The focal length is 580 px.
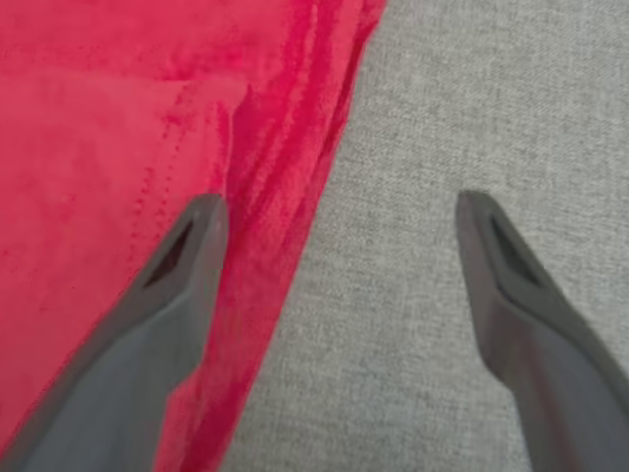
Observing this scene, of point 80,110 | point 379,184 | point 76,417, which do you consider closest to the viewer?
point 76,417

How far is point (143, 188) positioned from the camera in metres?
0.120

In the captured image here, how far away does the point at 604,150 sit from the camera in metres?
0.159

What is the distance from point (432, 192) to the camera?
148 mm

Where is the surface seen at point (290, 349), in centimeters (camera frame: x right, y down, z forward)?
(-0.5, 2.5, 13.4)

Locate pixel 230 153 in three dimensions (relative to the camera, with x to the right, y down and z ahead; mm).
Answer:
(-19, -18, 129)

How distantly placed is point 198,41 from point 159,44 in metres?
0.010

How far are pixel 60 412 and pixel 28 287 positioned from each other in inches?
2.30

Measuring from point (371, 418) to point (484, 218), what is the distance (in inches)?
2.27

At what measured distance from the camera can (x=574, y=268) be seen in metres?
0.149

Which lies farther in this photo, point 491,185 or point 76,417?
point 491,185

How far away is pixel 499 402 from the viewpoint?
138 millimetres

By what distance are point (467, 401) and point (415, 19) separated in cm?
10.2

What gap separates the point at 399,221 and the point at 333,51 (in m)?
0.045

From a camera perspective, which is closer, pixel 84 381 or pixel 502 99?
pixel 84 381

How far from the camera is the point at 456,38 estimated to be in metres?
0.161

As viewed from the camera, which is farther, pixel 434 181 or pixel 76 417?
pixel 434 181

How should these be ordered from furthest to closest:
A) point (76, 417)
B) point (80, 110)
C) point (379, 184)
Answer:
point (379, 184), point (80, 110), point (76, 417)

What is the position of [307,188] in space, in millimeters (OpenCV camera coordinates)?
(-2, -11, 138)

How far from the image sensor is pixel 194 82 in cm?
13.4

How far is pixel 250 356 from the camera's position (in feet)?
0.425

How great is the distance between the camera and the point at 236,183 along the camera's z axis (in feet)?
0.427

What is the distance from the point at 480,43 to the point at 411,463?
112 millimetres
